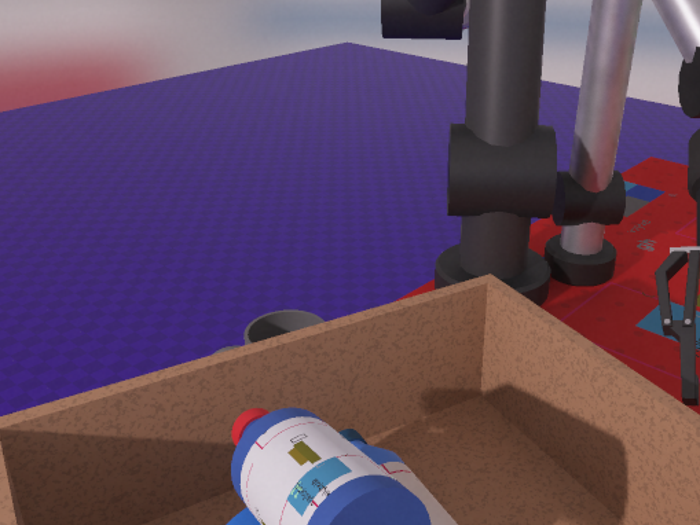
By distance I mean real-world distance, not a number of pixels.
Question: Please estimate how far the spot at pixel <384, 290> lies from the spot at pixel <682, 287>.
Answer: 189.8 cm

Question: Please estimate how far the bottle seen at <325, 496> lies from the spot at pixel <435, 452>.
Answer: 27.6 cm

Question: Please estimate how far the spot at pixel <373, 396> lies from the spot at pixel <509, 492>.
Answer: 13.2 cm

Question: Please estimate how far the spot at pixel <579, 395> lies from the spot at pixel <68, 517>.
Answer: 37.2 cm

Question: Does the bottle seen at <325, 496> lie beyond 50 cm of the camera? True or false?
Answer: false

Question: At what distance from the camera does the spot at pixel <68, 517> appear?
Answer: 54.8 cm

